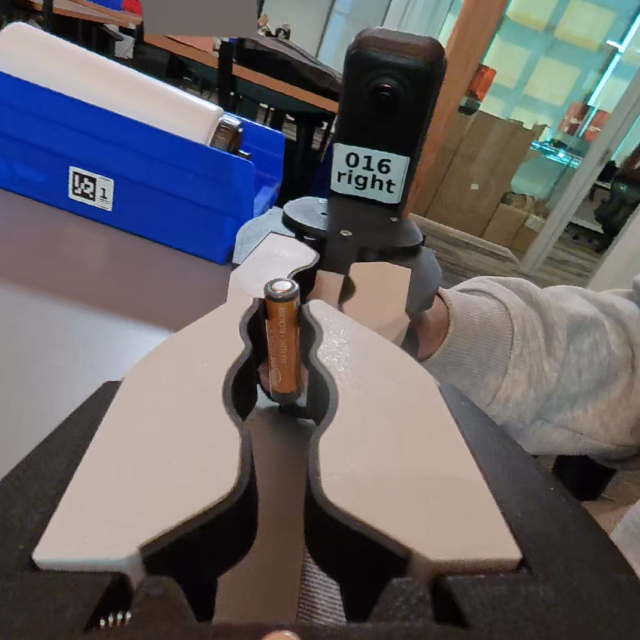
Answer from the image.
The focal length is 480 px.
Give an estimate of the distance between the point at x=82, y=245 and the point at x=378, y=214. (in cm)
~26.6cm.
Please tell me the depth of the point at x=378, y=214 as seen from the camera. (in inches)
~10.4in.
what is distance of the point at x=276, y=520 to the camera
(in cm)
~23.1cm.
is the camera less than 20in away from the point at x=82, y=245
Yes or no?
Yes.
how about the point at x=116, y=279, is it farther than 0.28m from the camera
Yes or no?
Yes.
